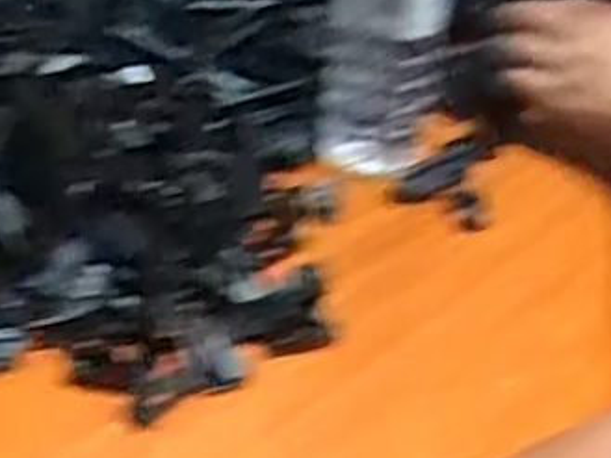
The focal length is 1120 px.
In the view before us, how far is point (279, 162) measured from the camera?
742 mm

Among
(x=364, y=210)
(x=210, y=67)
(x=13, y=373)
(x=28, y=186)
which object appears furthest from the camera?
(x=210, y=67)

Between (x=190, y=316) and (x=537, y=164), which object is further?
(x=537, y=164)

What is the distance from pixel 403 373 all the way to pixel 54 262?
0.19 meters

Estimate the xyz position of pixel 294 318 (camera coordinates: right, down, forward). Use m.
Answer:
(-0.007, 0.048, 0.605)

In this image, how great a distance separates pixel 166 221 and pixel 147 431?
14.1cm

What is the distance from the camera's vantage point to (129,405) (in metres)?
0.55

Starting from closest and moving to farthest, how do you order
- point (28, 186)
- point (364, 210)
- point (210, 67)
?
point (28, 186) < point (364, 210) < point (210, 67)

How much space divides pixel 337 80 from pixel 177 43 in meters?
0.14

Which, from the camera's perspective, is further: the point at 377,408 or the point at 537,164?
the point at 537,164

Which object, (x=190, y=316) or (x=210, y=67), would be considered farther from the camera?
(x=210, y=67)

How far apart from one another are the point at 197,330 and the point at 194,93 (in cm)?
23.4

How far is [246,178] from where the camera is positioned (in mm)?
693

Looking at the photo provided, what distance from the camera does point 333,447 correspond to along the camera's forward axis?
1.810 ft

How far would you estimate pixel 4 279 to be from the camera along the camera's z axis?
1.888ft

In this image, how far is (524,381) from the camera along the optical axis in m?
0.60

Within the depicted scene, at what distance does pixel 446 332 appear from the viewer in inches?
24.67

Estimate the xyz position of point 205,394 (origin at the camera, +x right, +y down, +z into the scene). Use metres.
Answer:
(-0.050, 0.082, 0.558)

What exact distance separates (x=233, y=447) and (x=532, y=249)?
262 mm

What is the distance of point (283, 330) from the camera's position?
0.60 metres

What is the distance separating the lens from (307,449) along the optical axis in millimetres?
547

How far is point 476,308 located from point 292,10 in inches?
13.36

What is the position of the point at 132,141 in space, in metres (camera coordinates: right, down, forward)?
(-0.106, -0.054, 0.678)
